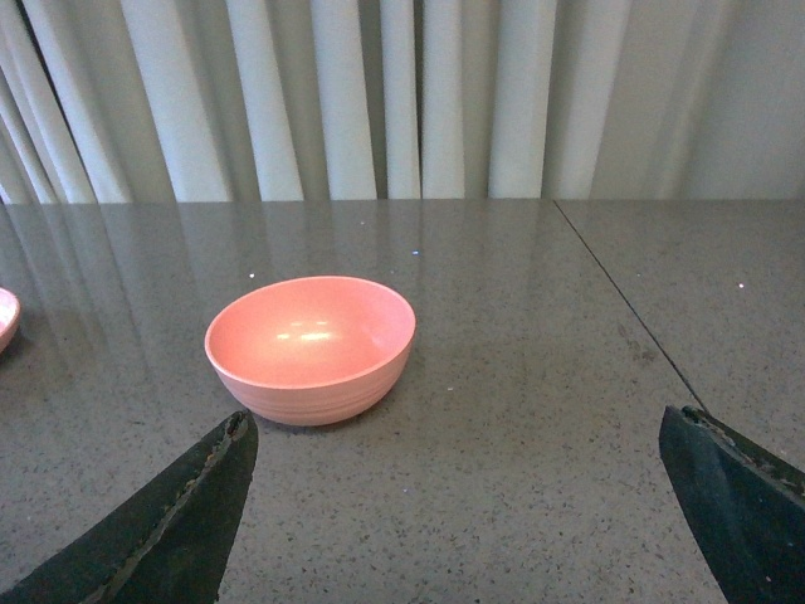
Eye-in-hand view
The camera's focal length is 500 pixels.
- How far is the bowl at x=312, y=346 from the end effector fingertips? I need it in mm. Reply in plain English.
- From the fingertips, the distance to the bowl at x=312, y=346 comes to 311mm.
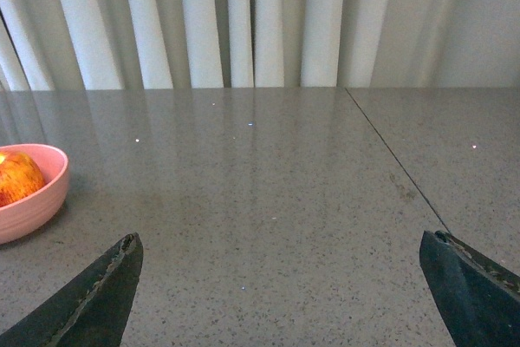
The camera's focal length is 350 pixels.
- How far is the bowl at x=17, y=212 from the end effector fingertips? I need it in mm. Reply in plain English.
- From the fingertips, the distance to the bowl at x=17, y=212 comes to 289mm.
